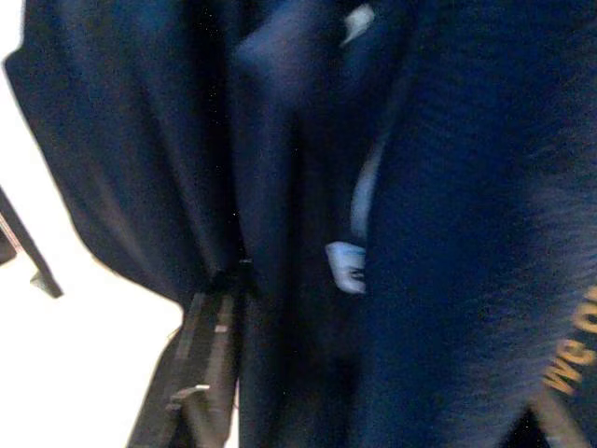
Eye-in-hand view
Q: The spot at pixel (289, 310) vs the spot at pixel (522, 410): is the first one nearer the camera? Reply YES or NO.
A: NO
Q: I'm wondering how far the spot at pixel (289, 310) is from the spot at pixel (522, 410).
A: roughly 5.6 cm
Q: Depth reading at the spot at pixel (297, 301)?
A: The depth is 10.1 cm.
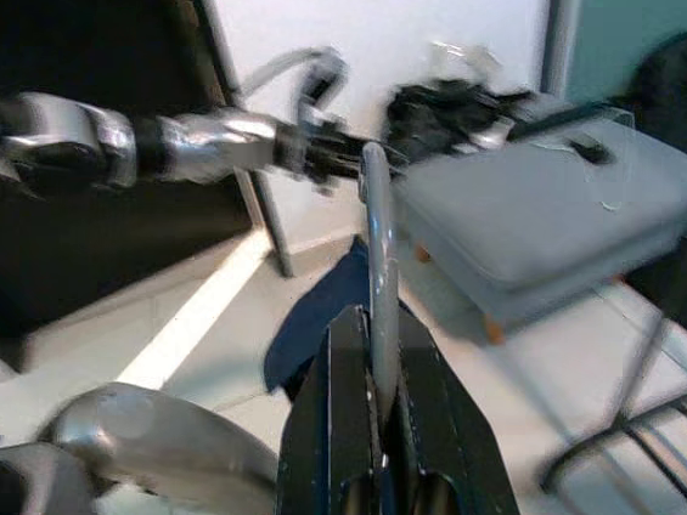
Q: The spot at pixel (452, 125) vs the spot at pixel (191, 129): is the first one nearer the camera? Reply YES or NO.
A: NO
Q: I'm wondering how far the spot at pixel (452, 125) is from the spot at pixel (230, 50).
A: roughly 51.4 cm
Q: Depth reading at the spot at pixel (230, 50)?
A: The depth is 104.9 cm.
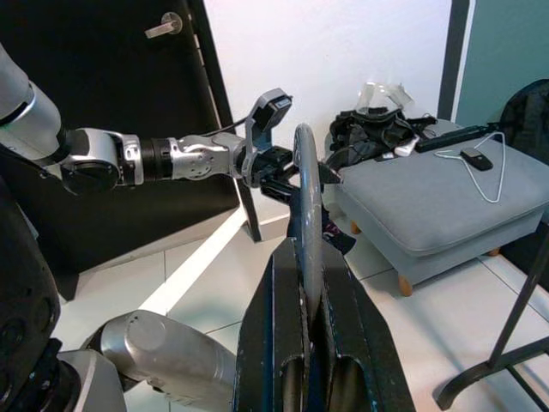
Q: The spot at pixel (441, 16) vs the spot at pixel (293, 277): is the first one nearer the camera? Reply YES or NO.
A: NO
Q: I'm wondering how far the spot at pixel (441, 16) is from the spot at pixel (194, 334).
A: roughly 122.5 cm
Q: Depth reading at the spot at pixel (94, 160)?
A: The depth is 38.3 cm.
